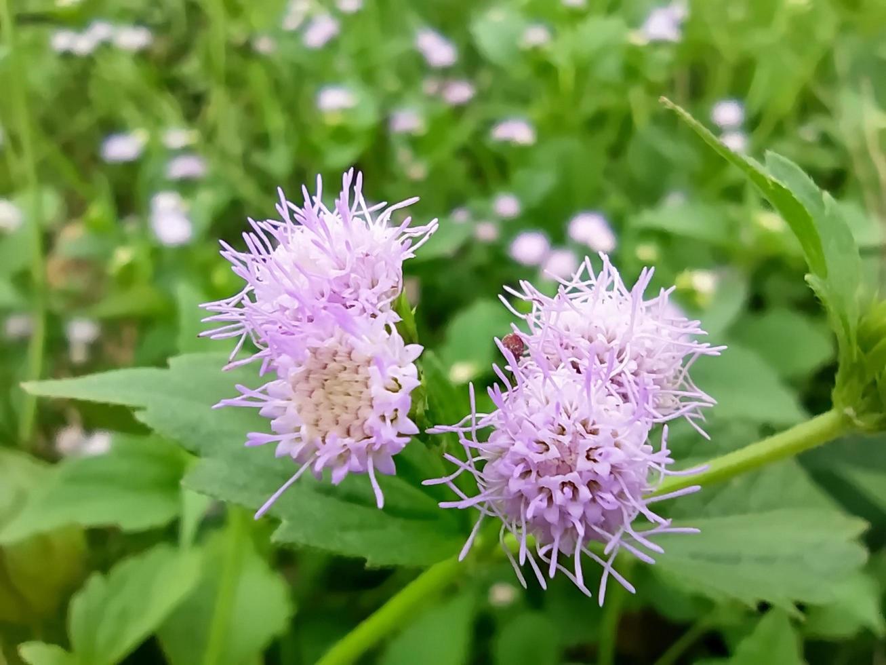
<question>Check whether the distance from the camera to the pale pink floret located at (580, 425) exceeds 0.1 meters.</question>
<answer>Nope</answer>
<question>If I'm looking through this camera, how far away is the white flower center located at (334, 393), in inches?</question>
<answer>2.9 inches</answer>
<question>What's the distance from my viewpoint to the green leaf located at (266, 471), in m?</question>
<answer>0.079 meters</answer>
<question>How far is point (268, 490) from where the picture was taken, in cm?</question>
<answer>7.8 centimeters</answer>
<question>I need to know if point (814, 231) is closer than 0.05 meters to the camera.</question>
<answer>Nope</answer>
